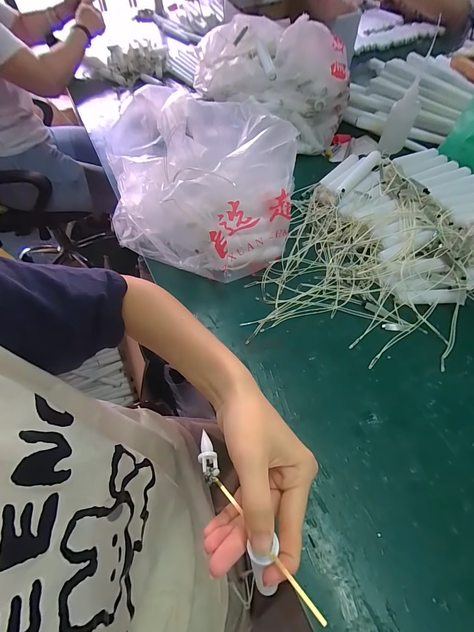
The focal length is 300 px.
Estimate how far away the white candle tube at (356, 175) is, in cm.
47.3
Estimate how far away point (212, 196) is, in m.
0.358
